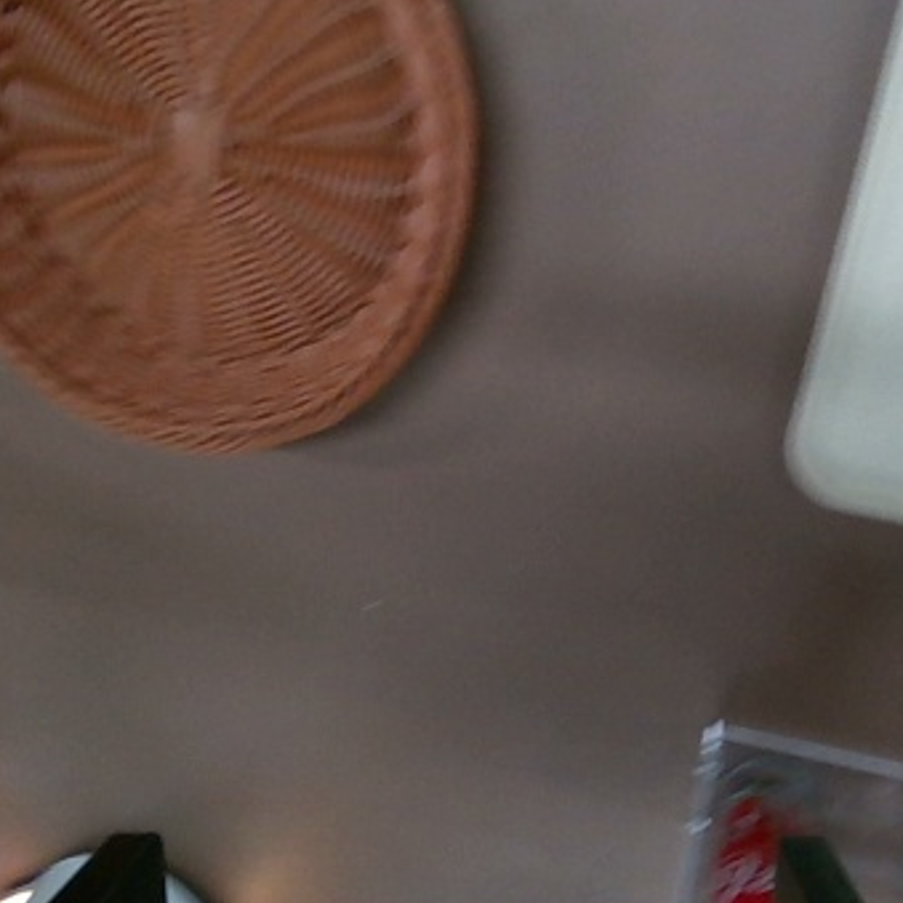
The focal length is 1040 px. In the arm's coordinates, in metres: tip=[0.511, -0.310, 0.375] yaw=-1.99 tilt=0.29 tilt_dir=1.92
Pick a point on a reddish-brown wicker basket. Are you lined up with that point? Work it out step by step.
Reddish-brown wicker basket: pixel (179, 113)
Spot straight below the gripper: (685, 359)
Offset right in the image ≈ -0.244 m
Offset up in the image ≈ 0.116 m
Image right, in the arm's axes = (cos(yaw), sin(yaw)) = (cos(-1.99), sin(-1.99)) = (-0.407, -0.913)
Image up, in the arm's axes = (-sin(yaw), cos(yaw)) = (0.913, -0.407)
Move = offset right * image right + offset up * image up = -0.244 * (-0.407, -0.913) + 0.116 * (0.913, -0.407) = (0.205, 0.176) m
Target = tip + move = (0.511, -0.310) + (0.205, 0.176) = (0.716, -0.134) m
Length of the move = sqrt(0.205^2 + 0.176^2) = 0.270 m
Lined up (within 0.02 m)? 0.270 >= 0.02, so no
